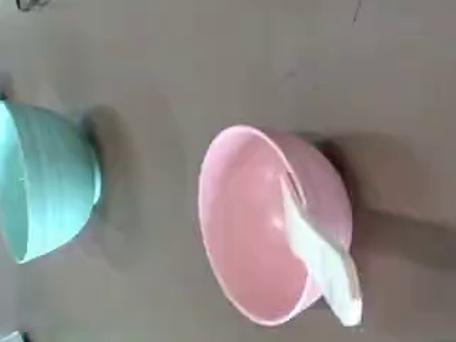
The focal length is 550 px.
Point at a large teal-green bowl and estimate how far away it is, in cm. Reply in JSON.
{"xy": [44, 167], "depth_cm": 60.4}
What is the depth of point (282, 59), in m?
0.379
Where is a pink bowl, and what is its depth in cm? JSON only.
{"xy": [257, 270], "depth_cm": 36.6}
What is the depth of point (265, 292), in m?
0.350
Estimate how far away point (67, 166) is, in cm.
62.9
